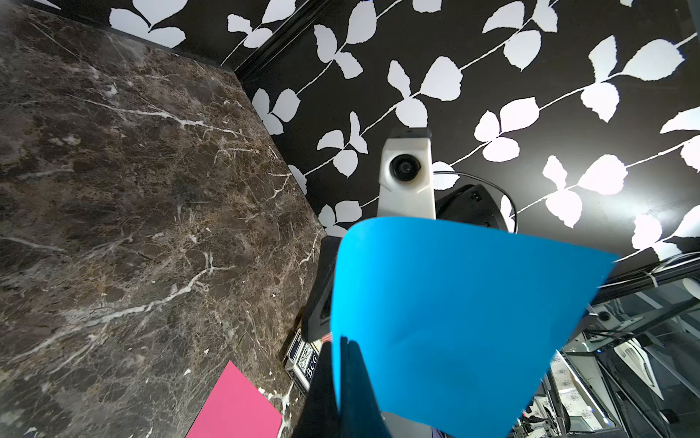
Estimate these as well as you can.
[request] Please report the distance between the lens and the spot at (399,72).
A. 107.6 centimetres
B. 24.7 centimetres
C. 40.3 centimetres
D. 65.9 centimetres
[reply] D.
[request] Depth of the spot at (620,175) from the viewer?
A. 43.5 centimetres
B. 61.5 centimetres
C. 87.1 centimetres
D. 123.3 centimetres
[reply] B.
[request] Depth comparison between the spot at (418,74) and the spot at (221,271): which is farther?
A. the spot at (221,271)
B. the spot at (418,74)
[reply] B.
[request] Which object has the greater depth, the spot at (315,189) or the spot at (74,39)?
A. the spot at (74,39)
B. the spot at (315,189)
[reply] B.
[request] For this image, determine the depth of the spot at (181,318).
A. 29.5 centimetres
B. 19.1 centimetres
C. 12.4 centimetres
D. 45.4 centimetres
[reply] A.
